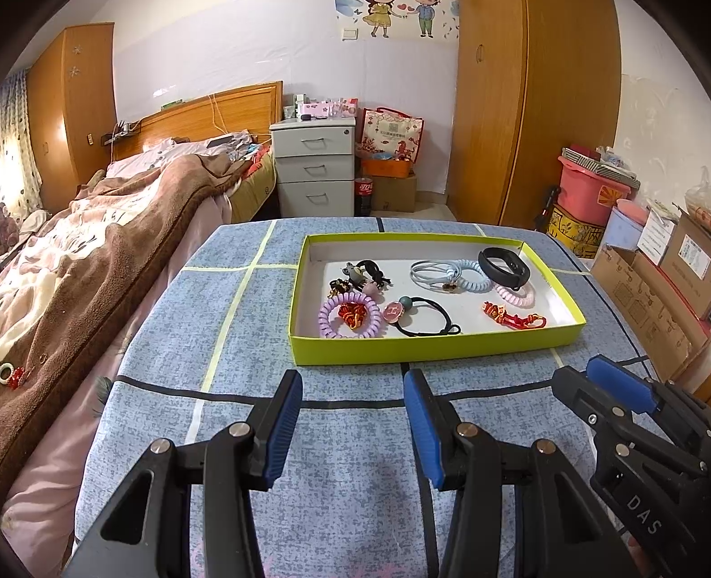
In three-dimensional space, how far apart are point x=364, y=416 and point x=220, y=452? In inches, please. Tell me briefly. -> The Euclidean distance from point x=364, y=416 to point x=220, y=452 measures 5.0 in.
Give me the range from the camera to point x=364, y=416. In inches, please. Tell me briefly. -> Measured from the camera, point x=364, y=416 is 6.7 in away.
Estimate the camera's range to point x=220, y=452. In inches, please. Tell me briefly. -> Point x=220, y=452 lies at roughly 2.4 in from the camera.
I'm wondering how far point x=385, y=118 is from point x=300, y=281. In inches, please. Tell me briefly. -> The distance from point x=300, y=281 to point x=385, y=118 is 57.5 in.
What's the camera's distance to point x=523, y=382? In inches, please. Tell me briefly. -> Point x=523, y=382 sits 7.4 in from the camera.
